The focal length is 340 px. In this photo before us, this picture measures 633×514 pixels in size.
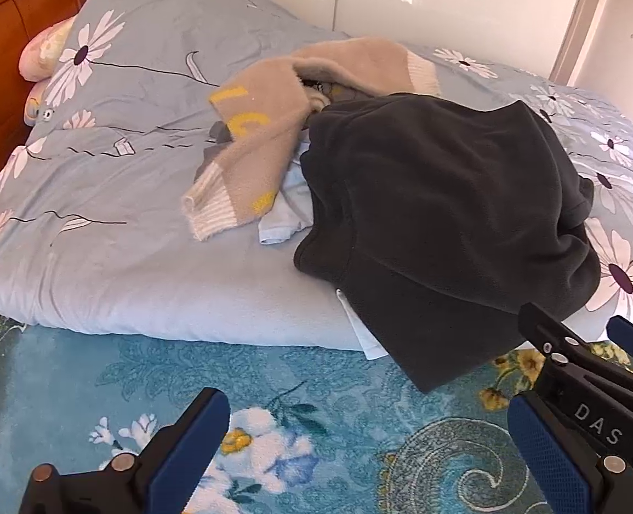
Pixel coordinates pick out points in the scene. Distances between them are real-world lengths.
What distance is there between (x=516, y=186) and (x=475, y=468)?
266 mm

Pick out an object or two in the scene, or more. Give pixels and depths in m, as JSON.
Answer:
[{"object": "bed", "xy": [306, 454], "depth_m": 0.260}]

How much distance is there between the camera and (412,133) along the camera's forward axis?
303 mm

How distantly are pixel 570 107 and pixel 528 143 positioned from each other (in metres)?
0.631

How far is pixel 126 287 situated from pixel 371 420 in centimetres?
28.4

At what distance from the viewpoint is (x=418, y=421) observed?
0.887 feet

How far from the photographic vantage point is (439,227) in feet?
0.865

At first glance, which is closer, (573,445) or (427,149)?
(573,445)

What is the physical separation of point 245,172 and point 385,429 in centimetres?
27.4

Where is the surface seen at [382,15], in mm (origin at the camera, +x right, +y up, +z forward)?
(181, 817, 903)

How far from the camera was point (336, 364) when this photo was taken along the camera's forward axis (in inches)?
12.25

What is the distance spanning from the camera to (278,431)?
0.274 metres

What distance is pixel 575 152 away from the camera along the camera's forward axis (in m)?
0.489

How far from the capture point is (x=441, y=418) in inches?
10.61

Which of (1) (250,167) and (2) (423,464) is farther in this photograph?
(1) (250,167)

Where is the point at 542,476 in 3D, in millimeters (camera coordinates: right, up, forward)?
(62, -62, 64)

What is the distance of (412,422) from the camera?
0.886 ft

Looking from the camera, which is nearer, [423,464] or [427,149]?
[423,464]
